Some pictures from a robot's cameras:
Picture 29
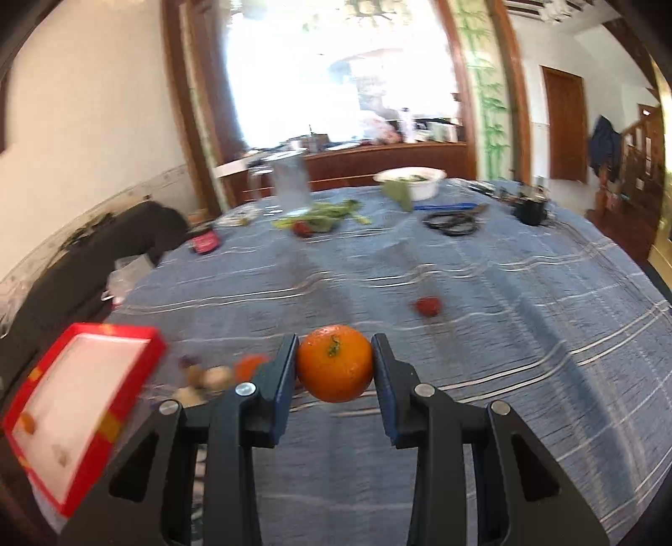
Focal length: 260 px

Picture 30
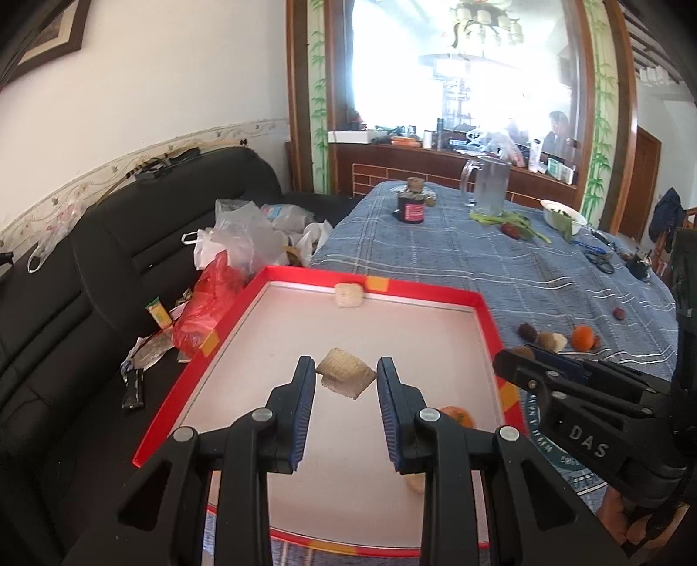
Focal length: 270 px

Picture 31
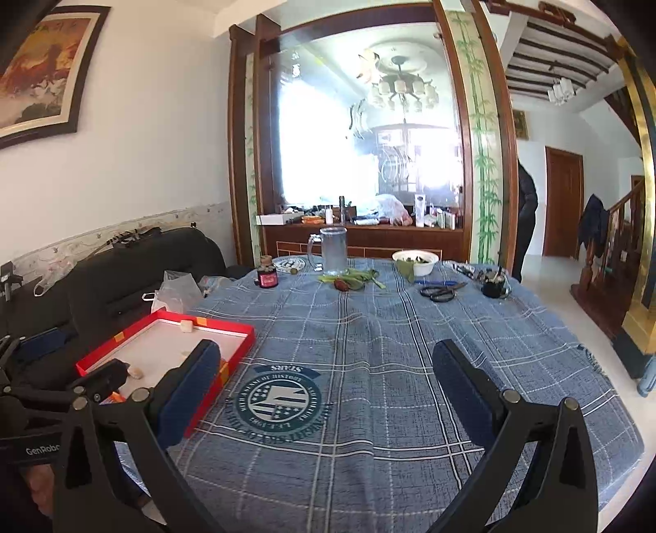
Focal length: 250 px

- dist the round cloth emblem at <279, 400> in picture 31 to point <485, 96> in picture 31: 154.1 centimeters.
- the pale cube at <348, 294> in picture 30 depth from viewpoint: 28.4 centimeters.
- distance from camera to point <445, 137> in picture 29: 78.9 centimeters.
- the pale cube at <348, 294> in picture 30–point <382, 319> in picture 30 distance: 4.4 centimeters.
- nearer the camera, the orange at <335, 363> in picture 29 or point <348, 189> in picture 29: The orange at <335, 363> in picture 29.
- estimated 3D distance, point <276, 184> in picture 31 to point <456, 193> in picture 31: 113.6 centimeters.
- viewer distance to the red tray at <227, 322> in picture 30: 23.4 centimeters.
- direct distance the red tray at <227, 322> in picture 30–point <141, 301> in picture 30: 70.5 centimeters.
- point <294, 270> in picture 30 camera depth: 30.9 centimeters.
